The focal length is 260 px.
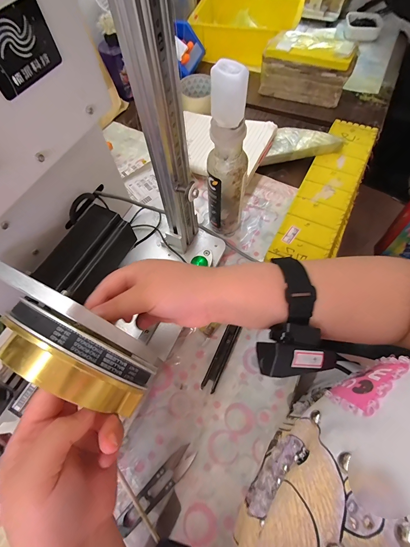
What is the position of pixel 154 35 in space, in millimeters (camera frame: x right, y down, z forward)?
(-33, -156, 173)

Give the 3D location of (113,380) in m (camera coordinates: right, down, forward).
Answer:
(-0.060, 0.069, 0.171)

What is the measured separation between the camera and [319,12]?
673 millimetres

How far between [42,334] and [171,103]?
199mm

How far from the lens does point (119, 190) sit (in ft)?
1.28

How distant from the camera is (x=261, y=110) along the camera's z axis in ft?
1.87

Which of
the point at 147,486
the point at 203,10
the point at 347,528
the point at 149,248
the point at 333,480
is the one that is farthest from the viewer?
the point at 203,10

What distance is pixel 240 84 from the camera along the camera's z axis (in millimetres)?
236

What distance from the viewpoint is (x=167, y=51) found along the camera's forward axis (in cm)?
19.0

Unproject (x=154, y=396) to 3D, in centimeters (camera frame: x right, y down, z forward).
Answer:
(-6.4, 15.7, 33.6)

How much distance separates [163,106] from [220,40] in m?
0.55

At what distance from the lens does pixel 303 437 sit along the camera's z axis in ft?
0.81

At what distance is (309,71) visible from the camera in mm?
502

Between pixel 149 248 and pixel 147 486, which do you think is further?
pixel 149 248

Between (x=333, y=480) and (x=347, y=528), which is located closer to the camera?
(x=347, y=528)

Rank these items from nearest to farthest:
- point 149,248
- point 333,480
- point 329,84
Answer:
1. point 333,480
2. point 149,248
3. point 329,84

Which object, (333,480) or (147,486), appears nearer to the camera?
(333,480)

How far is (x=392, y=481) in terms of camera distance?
0.16m

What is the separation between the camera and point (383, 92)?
1.830ft

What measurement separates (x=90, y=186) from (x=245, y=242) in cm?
23.8

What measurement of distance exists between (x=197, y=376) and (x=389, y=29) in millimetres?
916

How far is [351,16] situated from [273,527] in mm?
992

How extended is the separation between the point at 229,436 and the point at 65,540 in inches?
7.60
